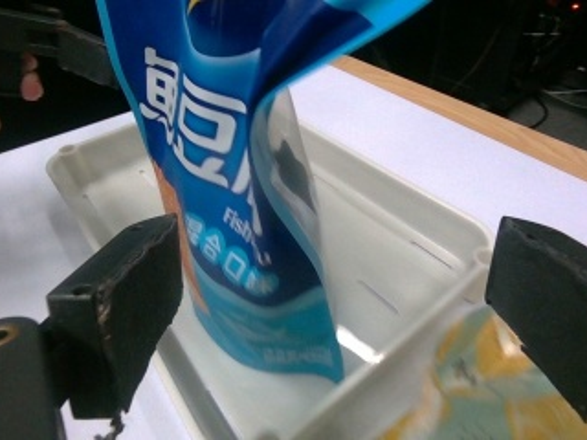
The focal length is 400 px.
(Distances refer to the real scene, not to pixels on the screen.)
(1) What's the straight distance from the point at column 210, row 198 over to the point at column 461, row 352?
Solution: 13.4 cm
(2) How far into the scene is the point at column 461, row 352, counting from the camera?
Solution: 18.4 cm
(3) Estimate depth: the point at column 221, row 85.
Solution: 13.9 cm
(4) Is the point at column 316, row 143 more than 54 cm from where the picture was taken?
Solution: no
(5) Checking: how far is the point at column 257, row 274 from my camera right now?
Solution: 15.2 cm
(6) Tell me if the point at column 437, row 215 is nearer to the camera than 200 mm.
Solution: no
